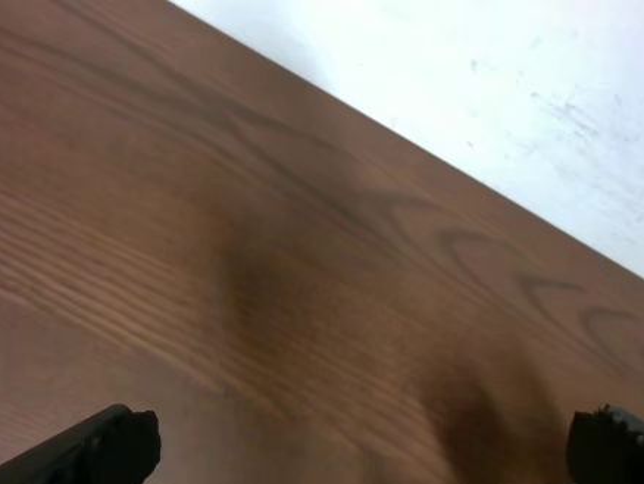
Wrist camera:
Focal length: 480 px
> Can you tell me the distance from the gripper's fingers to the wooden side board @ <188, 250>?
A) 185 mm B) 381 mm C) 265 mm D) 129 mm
B
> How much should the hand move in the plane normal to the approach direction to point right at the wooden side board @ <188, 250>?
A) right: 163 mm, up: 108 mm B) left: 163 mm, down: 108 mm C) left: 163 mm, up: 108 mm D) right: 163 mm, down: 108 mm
B
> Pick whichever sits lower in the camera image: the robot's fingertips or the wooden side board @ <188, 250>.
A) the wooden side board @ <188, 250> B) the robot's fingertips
B
